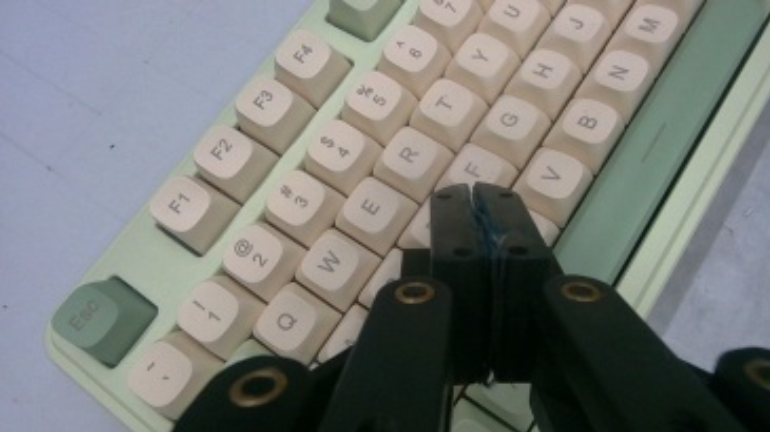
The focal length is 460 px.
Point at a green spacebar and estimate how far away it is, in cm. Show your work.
Position in the image: (598, 243)
Opposite edges: (635, 119), (688, 150)
Size in the image = √((688 - 635)² + (150 - 119)²) = 61 px
True size ≈ 1.6 cm
Depth = focal length × true size / size in the image = 460 × 1.6 / 61 = 12.1 cm
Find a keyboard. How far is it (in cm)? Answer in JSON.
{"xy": [583, 102], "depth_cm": 12.9}
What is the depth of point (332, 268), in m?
0.12
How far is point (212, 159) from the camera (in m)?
0.13
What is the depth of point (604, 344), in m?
0.07
